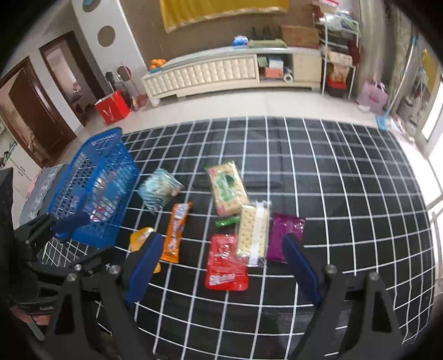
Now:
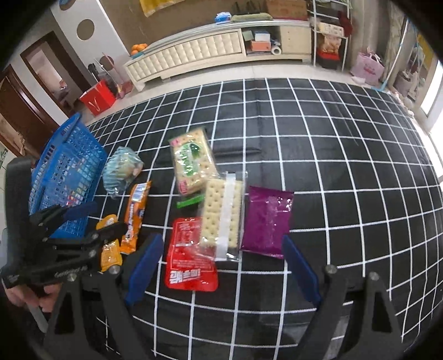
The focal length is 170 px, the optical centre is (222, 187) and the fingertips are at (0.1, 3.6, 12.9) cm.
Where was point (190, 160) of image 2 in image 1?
[226, 189]
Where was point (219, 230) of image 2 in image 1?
[251, 244]
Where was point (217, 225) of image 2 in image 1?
[250, 240]
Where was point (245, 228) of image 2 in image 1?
[269, 243]
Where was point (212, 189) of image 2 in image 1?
[246, 214]
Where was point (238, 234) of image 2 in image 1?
[264, 248]
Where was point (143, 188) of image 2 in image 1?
[185, 208]
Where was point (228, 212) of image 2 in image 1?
[258, 231]
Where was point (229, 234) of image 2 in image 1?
[258, 247]
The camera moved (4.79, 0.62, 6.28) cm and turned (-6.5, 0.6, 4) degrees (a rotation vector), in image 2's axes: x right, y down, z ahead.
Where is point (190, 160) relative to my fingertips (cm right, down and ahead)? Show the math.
Same point in image 1: (226, 189)
Lens distortion: small
With the camera's turn undone = (226, 189) rotated by (6.5, -0.6, -4) degrees = (224, 169)
Shift in x = 224 - 190 = 34 px
Pixels from centre = 224 - 222 = 2 px
Depth = (focal length · move right - pixels from centre · move ahead) / shift = (170 · 4.79 - 2 · 6.28) / 34 = (814.3 - 12.56) / 34 = 801.74 / 34 = 23.6 cm
Right of the camera = (x - centre x) · depth / focal length = (190 - 222) · 23.6 / 170 = -4.4 cm
Down from the camera = (y - centre y) · depth / focal length = (160 - 187) · 23.6 / 170 = -3.7 cm
From the fingertips = (right, down, depth) - fingertips = (-4.4, -3.7, 23.6) - (0.1, 3.6, 12.9) = (-4.5, -7.3, 10.7) cm
Between the fingers? no
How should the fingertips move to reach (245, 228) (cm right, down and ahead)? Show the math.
Same point in image 1: (269, 243)
Lens distortion: too large to triangulate
Estimated depth ≈ 18.1 cm
Right of the camera = (x - centre x) · depth / focal length = (245 - 222) · 18.1 / 170 = 2.4 cm
Down from the camera = (y - centre y) · depth / focal length = (228 - 187) · 18.1 / 170 = 4.4 cm
From the fingertips = (right, down, depth) - fingertips = (2.4, 4.4, 18.1) - (0.1, 3.6, 12.9) = (2.3, 0.8, 5.2) cm
Between the fingers? no
